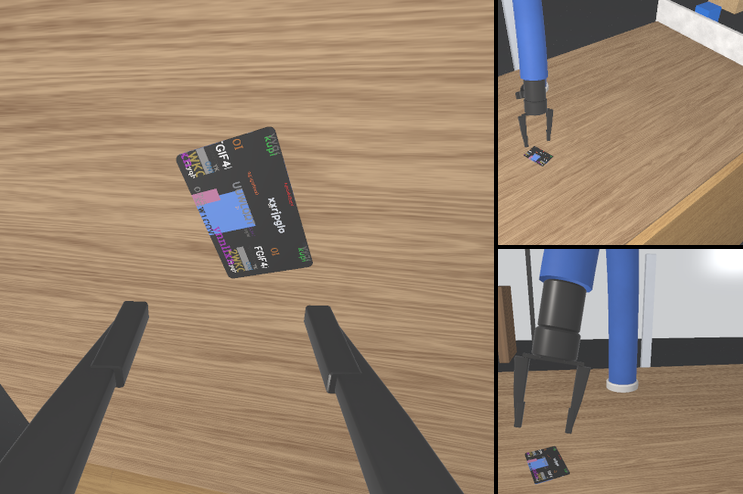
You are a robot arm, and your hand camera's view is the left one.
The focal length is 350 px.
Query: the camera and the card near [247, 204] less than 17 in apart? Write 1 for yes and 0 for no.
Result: 1
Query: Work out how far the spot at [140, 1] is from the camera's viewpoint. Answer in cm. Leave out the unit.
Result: 14.2
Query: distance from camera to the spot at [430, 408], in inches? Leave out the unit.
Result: 10.7
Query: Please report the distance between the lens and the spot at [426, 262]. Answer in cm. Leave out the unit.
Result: 19.7
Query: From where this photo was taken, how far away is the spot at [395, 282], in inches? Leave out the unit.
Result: 8.2
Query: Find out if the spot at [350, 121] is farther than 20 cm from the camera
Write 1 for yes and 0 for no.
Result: 0
